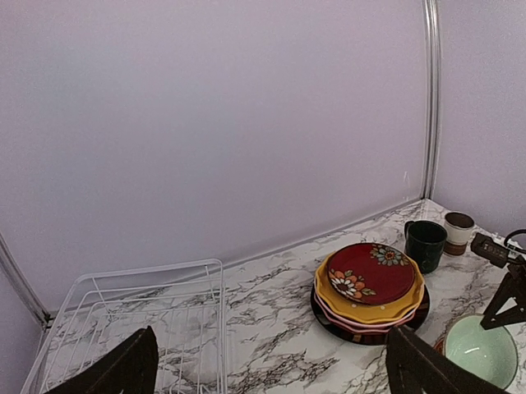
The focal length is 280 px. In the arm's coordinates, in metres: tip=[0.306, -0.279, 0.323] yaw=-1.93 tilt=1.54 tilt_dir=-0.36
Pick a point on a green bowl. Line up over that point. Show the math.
Green bowl: at (486, 353)
Where the gripper would land: below the picture
Offset right in the picture: about 0.280 m
Offset up in the picture: about 0.086 m
Picture right, in the arm's axes = (cos(yaw), sin(yaw)) = (cos(-1.93), sin(-1.93)) = (-0.352, -0.936)
Picture up, in the arm's axes = (-sin(yaw), cos(yaw)) = (0.936, -0.352)
Move = offset right * picture right + offset up * picture up = 0.280 * (-0.352, -0.936) + 0.086 * (0.936, -0.352) = (-0.018, -0.292) m
Goal = tip + move = (0.306, -0.279) + (-0.018, -0.292) = (0.288, -0.571) m
Length of the move = sqrt((-0.018)^2 + (-0.292)^2) = 0.293 m
Lined up before the move (within 0.02 m)? 0.293 >= 0.02, so no
